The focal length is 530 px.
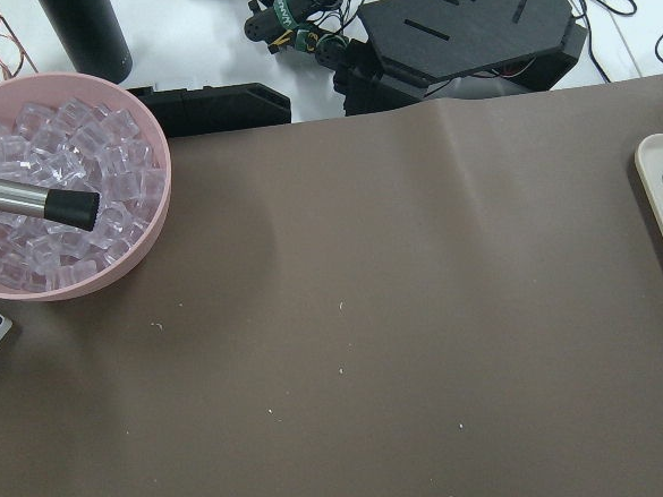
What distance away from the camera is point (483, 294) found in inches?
19.92

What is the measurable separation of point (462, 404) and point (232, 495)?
21.0 cm

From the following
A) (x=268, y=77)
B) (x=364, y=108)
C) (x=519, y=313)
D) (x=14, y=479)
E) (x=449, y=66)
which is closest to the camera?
(x=14, y=479)

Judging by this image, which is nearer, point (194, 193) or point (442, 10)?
point (194, 193)

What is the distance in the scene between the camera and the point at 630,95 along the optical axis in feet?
1.981

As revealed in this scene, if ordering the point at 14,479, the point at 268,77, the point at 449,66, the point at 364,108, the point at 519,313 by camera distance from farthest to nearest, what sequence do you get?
the point at 268,77
the point at 364,108
the point at 449,66
the point at 519,313
the point at 14,479

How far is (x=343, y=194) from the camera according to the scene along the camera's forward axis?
0.530 meters

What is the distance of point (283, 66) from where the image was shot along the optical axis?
705 mm

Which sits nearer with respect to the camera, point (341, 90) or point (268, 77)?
point (341, 90)

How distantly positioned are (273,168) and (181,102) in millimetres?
108

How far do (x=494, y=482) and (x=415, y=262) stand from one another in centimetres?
20.4

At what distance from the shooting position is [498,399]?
47.3cm

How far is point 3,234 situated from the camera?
1.412ft

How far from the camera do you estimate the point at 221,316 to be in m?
0.477

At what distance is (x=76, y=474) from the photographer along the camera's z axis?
42.2cm

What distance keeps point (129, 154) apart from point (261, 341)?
0.202m

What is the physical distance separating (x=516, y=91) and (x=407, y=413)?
477 millimetres

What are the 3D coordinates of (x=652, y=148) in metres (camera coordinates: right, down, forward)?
(0.348, -0.108, 0.577)

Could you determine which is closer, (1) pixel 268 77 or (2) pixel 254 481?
(2) pixel 254 481

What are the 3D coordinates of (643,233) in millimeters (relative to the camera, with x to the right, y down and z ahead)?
(318, -15, 544)

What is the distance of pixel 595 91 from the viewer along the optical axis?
602 millimetres

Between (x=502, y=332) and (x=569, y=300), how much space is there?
0.077 meters

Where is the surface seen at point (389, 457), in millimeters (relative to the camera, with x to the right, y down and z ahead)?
(49, 178, 448)
